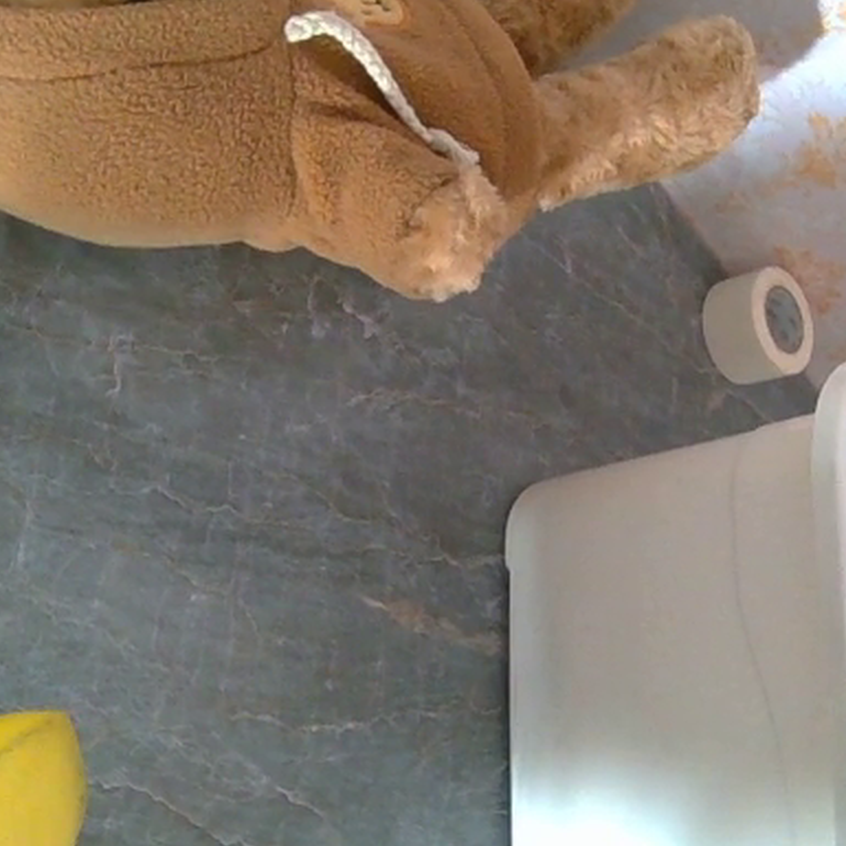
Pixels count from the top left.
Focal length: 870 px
[request] If this photo were printed across a two-page spread, which page would the brown plush toy located at (141, 75) be on, right or left?
[reply] left
[request] During a right-to-left gripper sweep in the camera's view, is the brown plush toy located at (141, 75) reached before or after the gripper's present spot?
[reply] after
